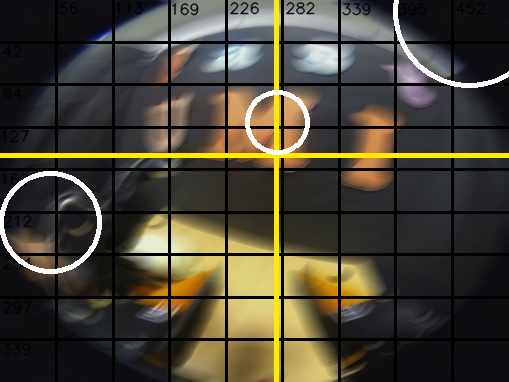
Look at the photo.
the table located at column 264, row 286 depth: 43.4 cm
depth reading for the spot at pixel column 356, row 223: 52.8 cm
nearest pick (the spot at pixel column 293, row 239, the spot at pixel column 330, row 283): The spot at pixel column 330, row 283
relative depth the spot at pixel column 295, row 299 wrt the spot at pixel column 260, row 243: -30.3 cm
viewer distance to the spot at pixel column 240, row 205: 66.5 cm
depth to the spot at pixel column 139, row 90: 73.0 cm
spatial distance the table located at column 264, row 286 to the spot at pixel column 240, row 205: 35.5 cm
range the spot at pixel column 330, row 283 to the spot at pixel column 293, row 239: 54.9 cm
